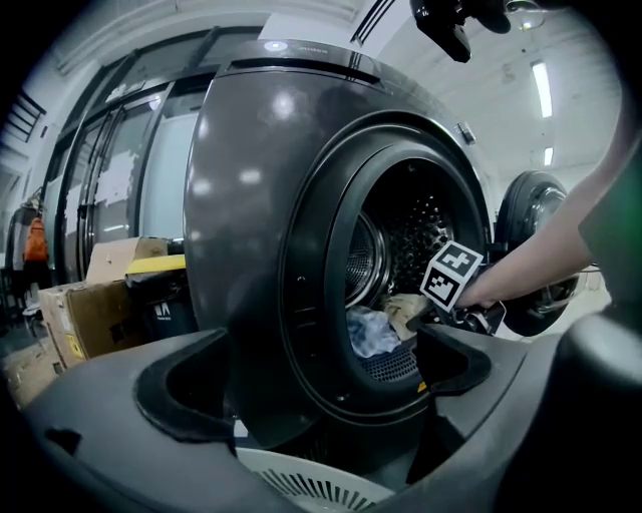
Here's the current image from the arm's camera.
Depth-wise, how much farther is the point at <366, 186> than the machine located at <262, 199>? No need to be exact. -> 3 centimetres
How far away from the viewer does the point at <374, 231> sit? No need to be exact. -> 67 centimetres
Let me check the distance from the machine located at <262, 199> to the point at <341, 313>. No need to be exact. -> 11 centimetres
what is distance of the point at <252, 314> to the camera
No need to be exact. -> 10 centimetres
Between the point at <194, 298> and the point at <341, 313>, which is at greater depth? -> the point at <341, 313>
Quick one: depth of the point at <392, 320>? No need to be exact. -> 30 centimetres
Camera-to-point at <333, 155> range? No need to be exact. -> 12 centimetres
